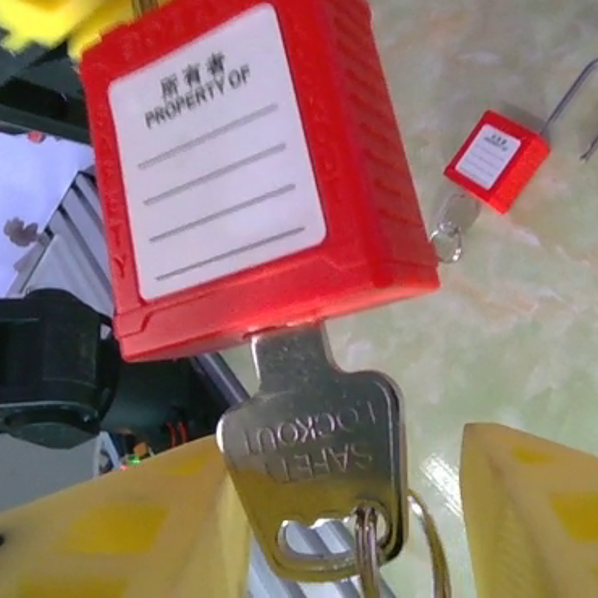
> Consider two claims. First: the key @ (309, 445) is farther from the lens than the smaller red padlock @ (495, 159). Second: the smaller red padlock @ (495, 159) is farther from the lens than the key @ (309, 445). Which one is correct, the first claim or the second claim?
The second claim.
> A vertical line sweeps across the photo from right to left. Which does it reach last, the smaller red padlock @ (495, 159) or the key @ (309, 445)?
The key.
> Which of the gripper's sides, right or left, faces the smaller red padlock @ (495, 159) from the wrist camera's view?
Right.
